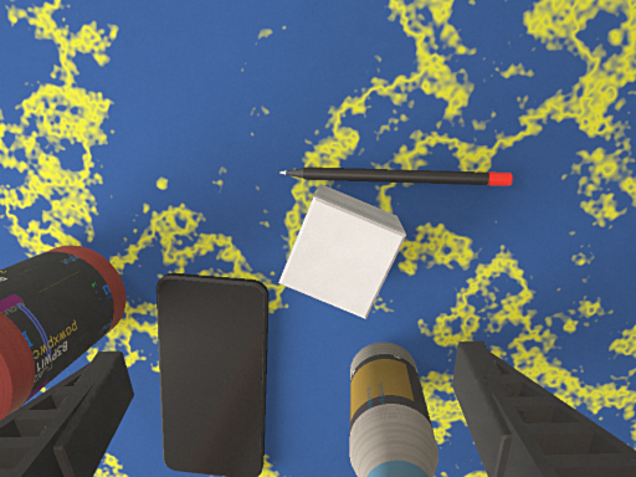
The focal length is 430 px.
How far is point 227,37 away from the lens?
9.40 inches

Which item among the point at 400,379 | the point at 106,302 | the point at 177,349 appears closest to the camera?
the point at 400,379

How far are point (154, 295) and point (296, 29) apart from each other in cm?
18.4

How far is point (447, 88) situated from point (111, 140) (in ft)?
0.65

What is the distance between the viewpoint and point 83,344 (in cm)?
24.3

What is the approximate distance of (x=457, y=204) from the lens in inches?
9.91

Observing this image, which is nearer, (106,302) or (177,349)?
(106,302)

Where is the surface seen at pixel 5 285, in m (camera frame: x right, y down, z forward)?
(-0.153, 0.023, 0.212)

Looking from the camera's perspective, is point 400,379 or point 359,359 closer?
point 400,379

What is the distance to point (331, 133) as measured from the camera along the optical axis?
0.25m

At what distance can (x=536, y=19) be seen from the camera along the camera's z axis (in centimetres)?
22.5

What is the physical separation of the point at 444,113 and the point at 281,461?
25.6 centimetres

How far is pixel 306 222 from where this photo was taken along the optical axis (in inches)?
8.32

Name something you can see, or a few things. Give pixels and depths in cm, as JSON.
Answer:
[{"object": "pen", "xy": [403, 175], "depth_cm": 24.3}, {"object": "bottle", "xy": [389, 415], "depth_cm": 20.7}, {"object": "cube", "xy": [343, 251], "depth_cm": 21.4}, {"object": "phone", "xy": [213, 373], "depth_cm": 28.3}]

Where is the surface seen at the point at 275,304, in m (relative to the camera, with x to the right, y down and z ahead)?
(-0.027, 0.043, 0.277)

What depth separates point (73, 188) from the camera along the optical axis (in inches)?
10.53

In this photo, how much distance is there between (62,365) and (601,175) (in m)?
0.31

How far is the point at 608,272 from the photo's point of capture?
255mm
